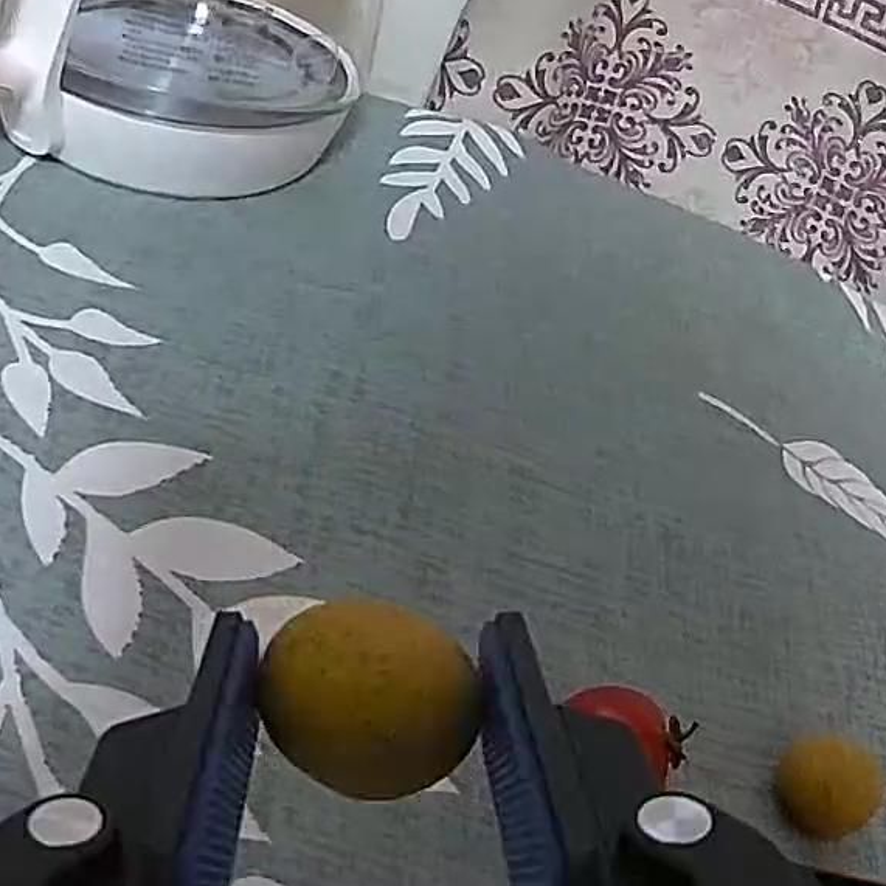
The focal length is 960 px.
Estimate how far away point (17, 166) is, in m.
0.325
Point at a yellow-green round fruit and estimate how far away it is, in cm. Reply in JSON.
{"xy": [366, 694], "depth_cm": 11.0}
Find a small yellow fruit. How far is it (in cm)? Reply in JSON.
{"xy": [832, 785], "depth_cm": 19.4}
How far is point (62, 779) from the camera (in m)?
0.161
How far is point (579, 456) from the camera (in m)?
0.287
